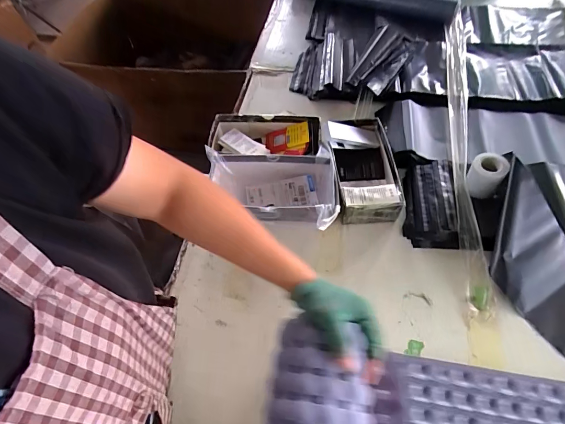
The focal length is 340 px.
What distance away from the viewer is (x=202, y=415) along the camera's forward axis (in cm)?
46.2

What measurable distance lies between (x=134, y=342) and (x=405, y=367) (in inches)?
14.43

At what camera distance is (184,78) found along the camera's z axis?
1207 millimetres

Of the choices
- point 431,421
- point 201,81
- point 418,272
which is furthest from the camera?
point 201,81

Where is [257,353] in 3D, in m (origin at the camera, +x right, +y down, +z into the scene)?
(-0.036, 0.204, 0.496)

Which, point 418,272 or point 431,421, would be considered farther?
point 418,272

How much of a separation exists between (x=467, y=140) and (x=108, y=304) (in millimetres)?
671

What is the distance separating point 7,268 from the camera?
0.20 metres

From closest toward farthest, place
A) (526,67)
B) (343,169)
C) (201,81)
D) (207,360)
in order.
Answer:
(207,360)
(343,169)
(526,67)
(201,81)

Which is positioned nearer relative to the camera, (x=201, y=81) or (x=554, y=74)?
(x=554, y=74)

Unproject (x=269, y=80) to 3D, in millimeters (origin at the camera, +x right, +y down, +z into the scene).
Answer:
(-32, -318, 832)

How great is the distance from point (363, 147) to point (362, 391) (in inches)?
16.79

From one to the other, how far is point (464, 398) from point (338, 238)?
0.931ft

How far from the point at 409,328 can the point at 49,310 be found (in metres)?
0.46

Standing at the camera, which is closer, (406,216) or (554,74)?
(406,216)

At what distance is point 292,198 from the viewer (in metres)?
0.64

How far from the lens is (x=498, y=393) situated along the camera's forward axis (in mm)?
456

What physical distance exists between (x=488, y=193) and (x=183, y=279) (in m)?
0.53

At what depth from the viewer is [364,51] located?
0.81m

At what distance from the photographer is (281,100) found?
0.80 metres

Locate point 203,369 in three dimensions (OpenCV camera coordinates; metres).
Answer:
(-0.114, 0.227, 0.496)

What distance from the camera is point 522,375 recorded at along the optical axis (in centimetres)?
46.7

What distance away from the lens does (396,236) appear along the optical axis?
59.8 centimetres
